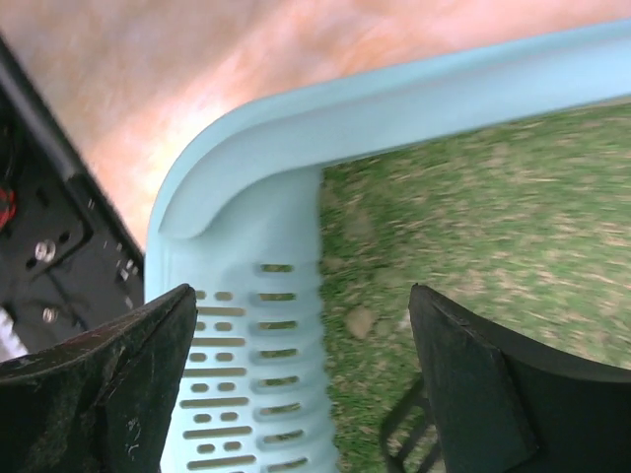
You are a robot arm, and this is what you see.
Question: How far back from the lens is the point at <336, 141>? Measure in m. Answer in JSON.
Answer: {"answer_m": 0.149}

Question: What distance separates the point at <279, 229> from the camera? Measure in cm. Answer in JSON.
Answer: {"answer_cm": 17.1}

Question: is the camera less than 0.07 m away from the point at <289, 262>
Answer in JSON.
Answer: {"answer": false}

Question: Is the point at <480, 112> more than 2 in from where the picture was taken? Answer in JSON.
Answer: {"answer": true}

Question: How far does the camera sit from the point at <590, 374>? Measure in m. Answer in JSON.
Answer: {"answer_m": 0.064}

